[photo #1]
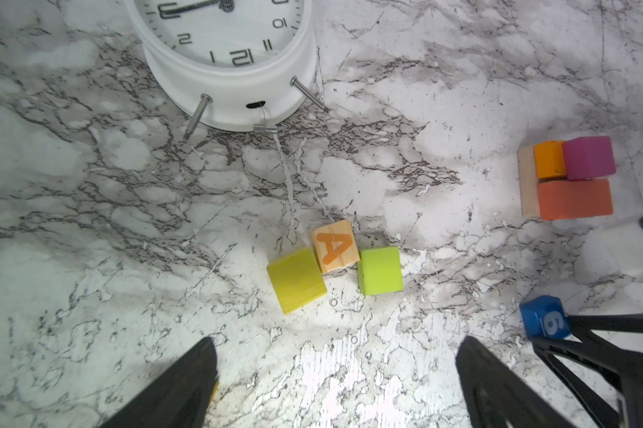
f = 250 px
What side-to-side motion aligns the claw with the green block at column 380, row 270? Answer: right by 3.4 centimetres
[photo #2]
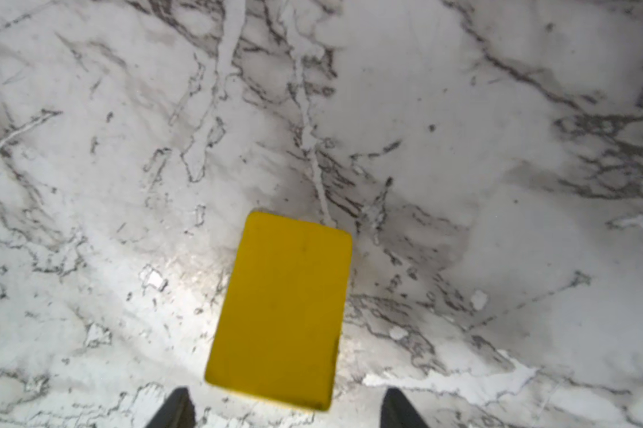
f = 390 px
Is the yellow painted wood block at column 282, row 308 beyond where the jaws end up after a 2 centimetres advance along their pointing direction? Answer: no
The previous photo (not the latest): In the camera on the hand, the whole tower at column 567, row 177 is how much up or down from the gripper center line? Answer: up by 1.5 centimetres
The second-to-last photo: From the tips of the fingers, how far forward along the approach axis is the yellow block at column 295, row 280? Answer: 6.1 centimetres
